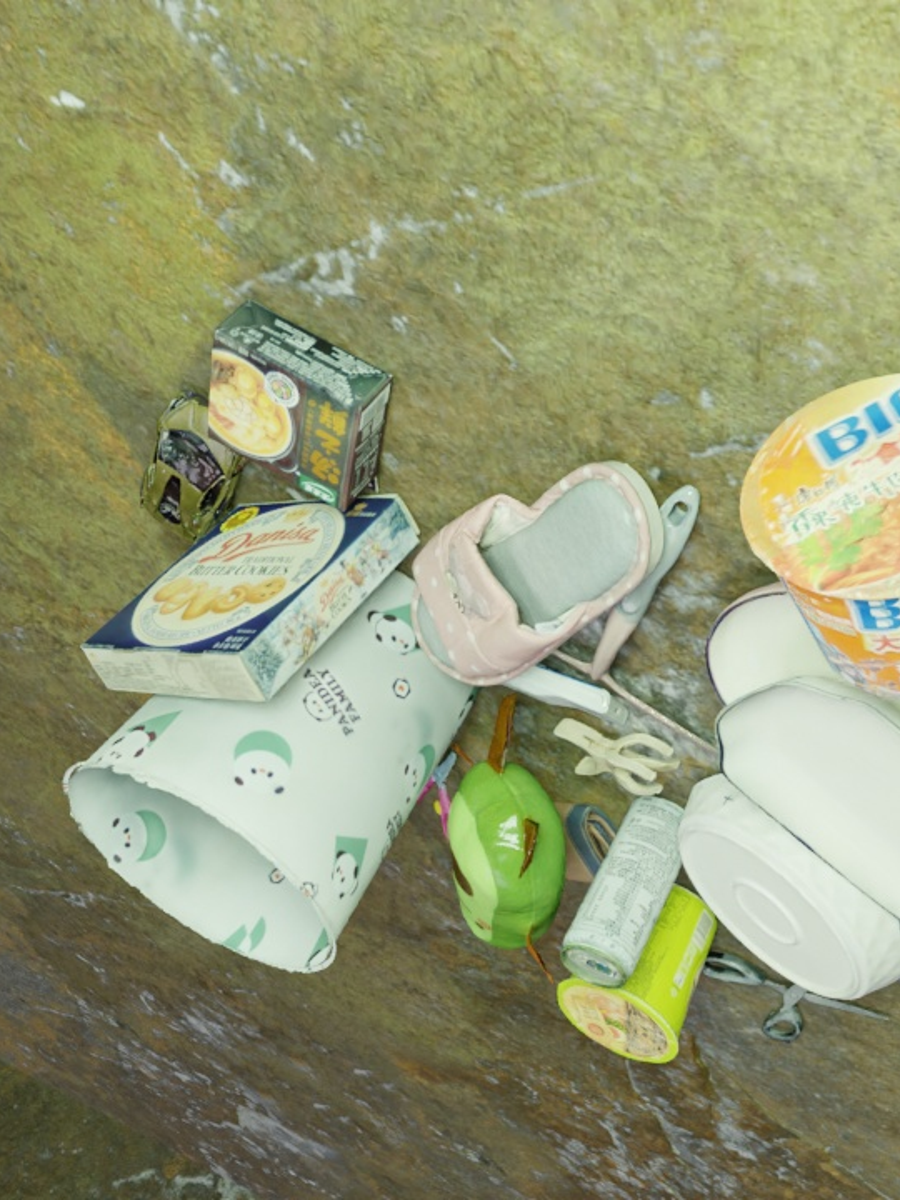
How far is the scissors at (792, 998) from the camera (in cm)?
133.8
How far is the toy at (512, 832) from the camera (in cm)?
119.5
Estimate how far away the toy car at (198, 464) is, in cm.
115.3
